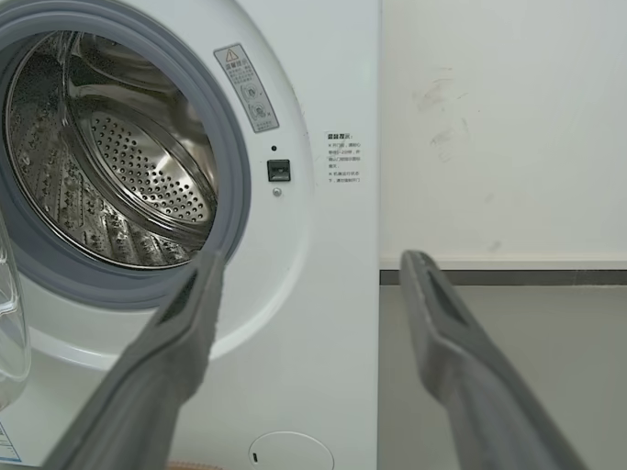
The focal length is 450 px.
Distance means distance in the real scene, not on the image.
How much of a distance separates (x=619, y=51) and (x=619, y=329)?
565 mm

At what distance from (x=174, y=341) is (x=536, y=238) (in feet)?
3.707

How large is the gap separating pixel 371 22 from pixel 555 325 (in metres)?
0.859

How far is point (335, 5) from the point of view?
36.8 cm

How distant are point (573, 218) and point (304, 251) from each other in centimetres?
83.8

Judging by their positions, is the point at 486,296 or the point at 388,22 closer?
the point at 388,22

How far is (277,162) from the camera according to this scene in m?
0.445

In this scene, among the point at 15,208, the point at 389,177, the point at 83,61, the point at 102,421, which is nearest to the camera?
the point at 102,421

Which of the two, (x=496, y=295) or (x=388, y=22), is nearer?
(x=388, y=22)

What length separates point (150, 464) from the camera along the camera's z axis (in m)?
0.070

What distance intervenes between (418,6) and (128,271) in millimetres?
731

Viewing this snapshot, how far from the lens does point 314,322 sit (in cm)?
50.1

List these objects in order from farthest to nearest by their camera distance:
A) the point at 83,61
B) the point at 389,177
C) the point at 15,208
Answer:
the point at 389,177 → the point at 83,61 → the point at 15,208

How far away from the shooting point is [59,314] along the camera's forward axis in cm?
55.6

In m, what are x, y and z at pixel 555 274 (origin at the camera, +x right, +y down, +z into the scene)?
(0.581, 0.096, 1.099)

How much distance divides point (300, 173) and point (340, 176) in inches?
1.67

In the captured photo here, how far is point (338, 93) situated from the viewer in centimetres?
39.6

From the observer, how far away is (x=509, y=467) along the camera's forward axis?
0.065 m

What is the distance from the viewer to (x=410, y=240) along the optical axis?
1097mm

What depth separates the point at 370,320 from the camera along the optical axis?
49.3 cm

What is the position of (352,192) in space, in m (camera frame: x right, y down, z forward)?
(0.036, -0.041, 0.432)

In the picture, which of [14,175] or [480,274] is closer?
[14,175]

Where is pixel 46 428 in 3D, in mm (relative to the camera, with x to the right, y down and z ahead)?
(-382, 276, 627)
